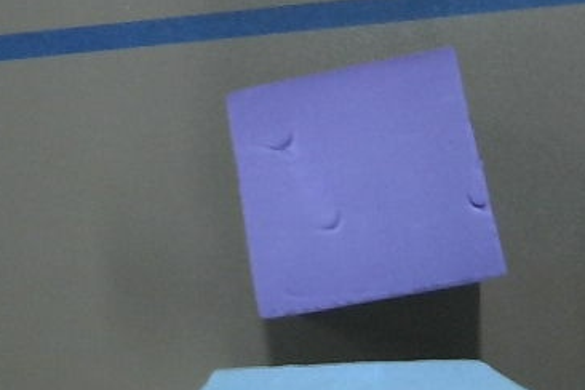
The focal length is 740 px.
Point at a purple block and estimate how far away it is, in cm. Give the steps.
Pixel: (365, 187)
Edge pixels: (243, 207), (480, 160)
Apparent size = sqrt((480 - 243)^2 + (207 - 160)^2) = 242 px
True size: about 6.4 cm
Depth = focal length * true size / apparent size = 740 * 6.4 / 242 = 19.6 cm
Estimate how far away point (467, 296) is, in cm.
24.5
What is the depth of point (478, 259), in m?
0.19
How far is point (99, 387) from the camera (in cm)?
25.4
